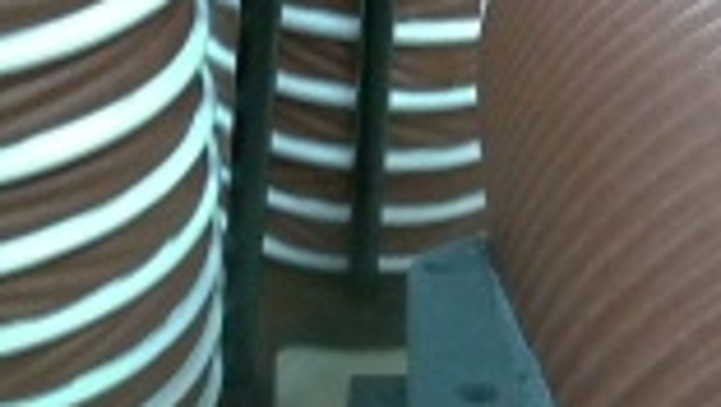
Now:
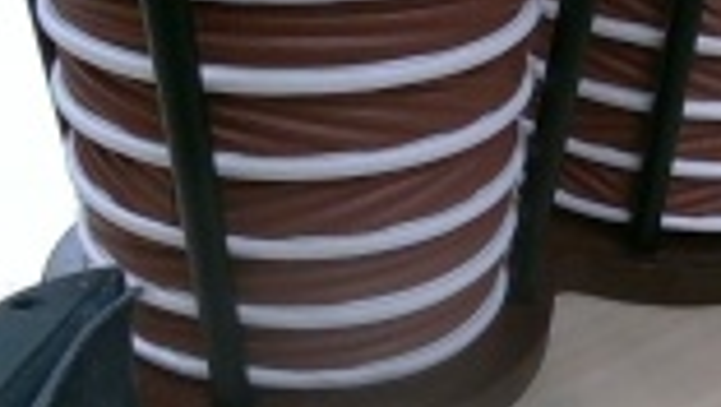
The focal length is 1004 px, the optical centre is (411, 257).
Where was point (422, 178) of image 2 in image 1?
[104, 326]
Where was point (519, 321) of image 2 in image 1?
[242, 405]
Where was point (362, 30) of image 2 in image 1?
[1, 209]
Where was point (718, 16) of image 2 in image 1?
[409, 72]
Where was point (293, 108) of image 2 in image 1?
out of view
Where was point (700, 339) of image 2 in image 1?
hidden
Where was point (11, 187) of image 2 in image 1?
out of view
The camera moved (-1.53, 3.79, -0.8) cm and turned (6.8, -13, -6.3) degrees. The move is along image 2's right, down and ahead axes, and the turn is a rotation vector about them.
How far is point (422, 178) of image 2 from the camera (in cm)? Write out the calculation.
Match in image 1: (104, 326)
Lens distortion: small
Without the rotation = (104, 326) rotated by (-6.8, 13, 6.3) degrees = (326, 421)
Parallax in y = 421 - 178 = 243 px
Pixels from centre = 421 - 257 = 164 px
Depth = (focal length * move down - pixels from centre * move ahead) / parallax = (1004 * 3.79 - 164 * (-0.8)) / 243 = (3805.16 - (-131.2)) / 243 = 3936.36 / 243 = 16.2 cm
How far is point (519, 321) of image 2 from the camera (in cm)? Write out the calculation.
Match in image 1: (242, 405)
Lens distortion: small
Without the rotation = (242, 405) rotated by (-6.8, 13, 6.3) degrees = (448, 519)
Parallax in y = 519 - 321 = 198 px
Pixels from centre = 519 - 257 = 262 px
Depth = (focal length * move down - pixels from centre * move ahead) / parallax = (1004 * 3.79 - 262 * (-0.8)) / 198 = (3805.16 - (-209.6)) / 198 = 4014.76 / 198 = 20.3 cm
